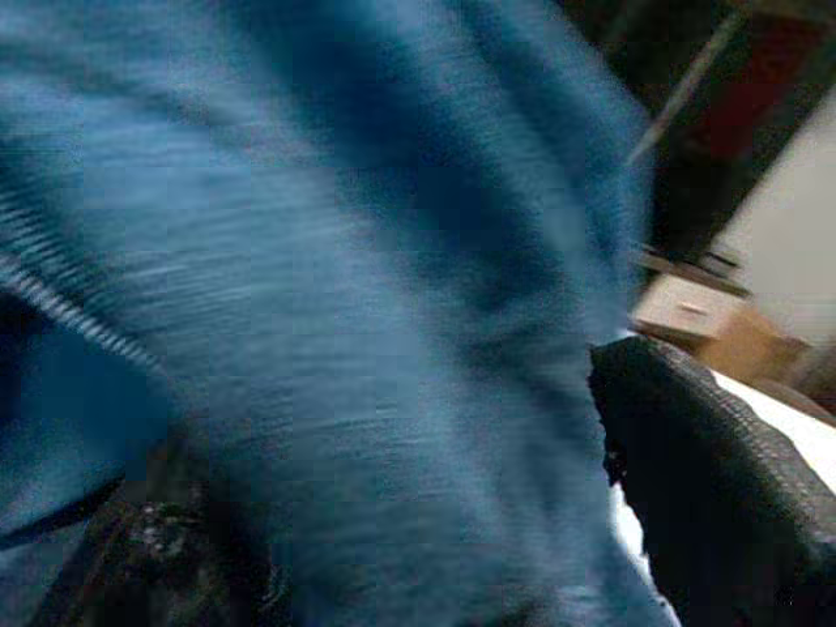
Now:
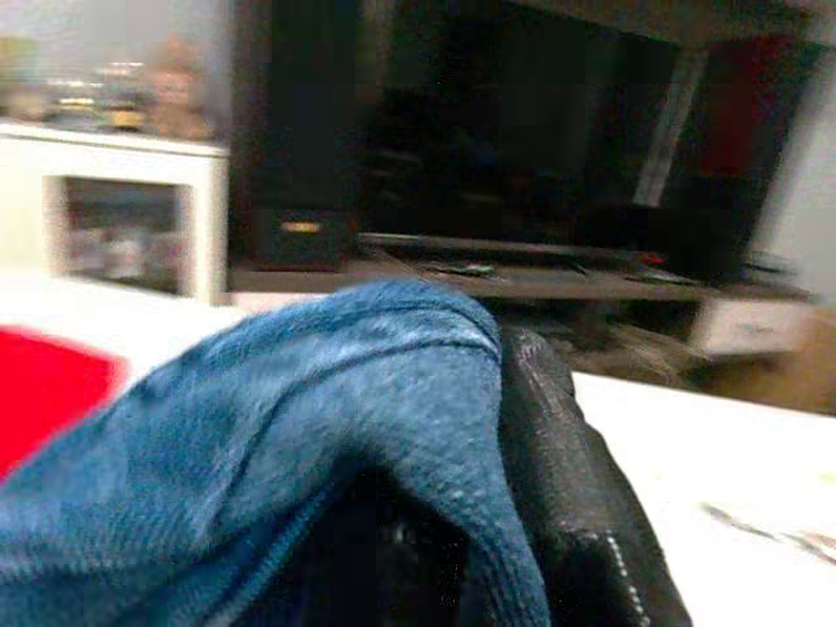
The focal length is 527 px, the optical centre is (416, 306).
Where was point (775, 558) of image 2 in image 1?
hidden
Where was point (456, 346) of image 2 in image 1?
moved
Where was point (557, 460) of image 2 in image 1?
on the gripper
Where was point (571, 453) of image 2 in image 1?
on the gripper
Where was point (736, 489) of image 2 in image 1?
hidden
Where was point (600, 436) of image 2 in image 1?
on the gripper
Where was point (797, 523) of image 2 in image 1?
hidden
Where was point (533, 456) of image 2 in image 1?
on the gripper
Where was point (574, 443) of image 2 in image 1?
on the gripper
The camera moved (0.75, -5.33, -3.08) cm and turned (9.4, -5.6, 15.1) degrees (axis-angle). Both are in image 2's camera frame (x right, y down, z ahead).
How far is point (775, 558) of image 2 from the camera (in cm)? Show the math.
Match in image 1: hidden, so can't triangulate
Depth by eye ≈ 39.2 cm
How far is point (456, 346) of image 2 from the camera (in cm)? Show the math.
Match in image 1: it moved, so can't triangulate
Depth by eye ≈ 6.9 cm
